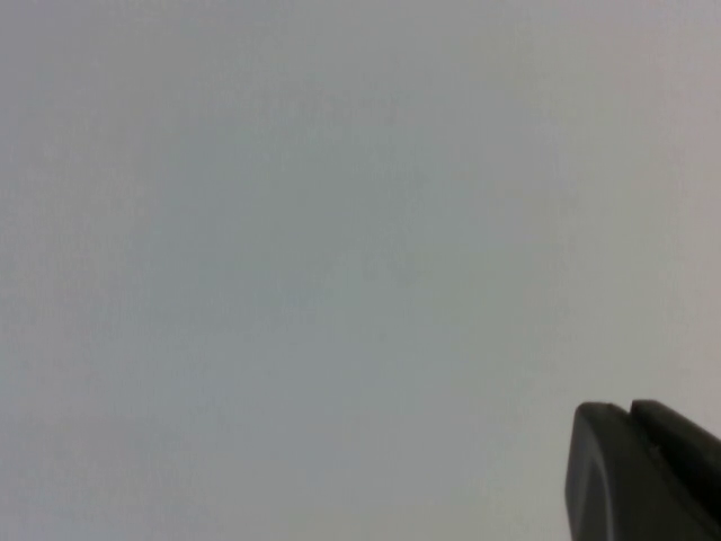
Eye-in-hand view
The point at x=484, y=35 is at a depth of 41 cm.
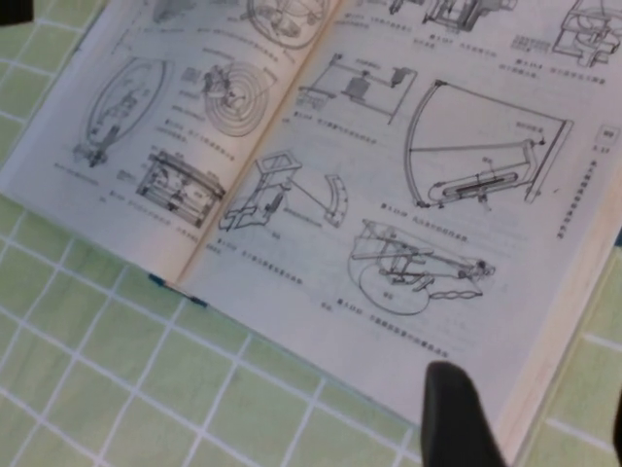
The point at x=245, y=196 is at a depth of 33 cm.
